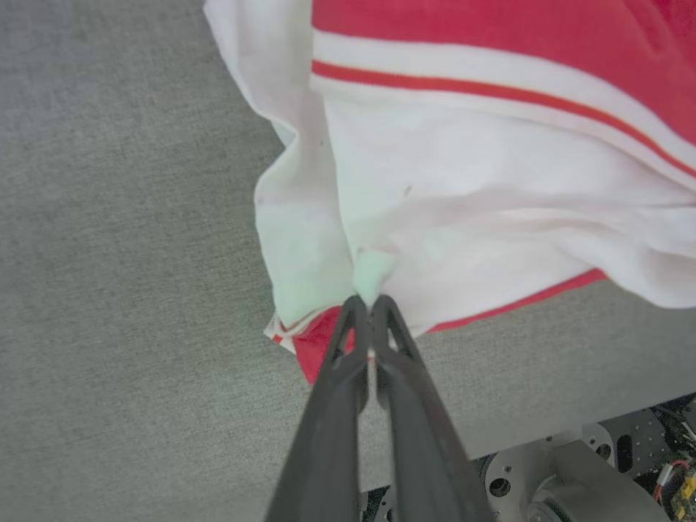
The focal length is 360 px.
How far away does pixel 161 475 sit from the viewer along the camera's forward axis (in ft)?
0.57

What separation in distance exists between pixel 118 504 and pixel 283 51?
21.8cm

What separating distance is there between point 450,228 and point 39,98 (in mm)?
169

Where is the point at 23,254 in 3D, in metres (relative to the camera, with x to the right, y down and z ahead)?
(-0.134, -0.003, 0.149)

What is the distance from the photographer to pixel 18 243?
0.485 feet

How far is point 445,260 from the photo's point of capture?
0.14 m

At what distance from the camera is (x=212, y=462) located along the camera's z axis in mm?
172

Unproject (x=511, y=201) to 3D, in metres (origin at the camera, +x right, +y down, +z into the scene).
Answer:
(0.061, -0.022, 0.129)

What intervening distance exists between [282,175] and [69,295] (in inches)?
4.21

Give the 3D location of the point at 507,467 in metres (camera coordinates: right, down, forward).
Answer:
(0.173, 0.226, 0.377)

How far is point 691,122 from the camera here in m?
0.13

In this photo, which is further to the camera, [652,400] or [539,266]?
[652,400]

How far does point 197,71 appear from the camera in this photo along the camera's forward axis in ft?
0.46

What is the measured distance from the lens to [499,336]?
0.17 meters

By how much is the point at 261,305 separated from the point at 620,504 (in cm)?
40.1

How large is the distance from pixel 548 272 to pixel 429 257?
5.4 centimetres

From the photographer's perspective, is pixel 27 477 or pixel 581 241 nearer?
pixel 581 241

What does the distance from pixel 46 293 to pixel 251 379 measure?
9.2 cm

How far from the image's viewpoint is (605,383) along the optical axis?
0.612 ft

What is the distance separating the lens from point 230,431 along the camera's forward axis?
170mm

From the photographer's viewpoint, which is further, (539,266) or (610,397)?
(610,397)
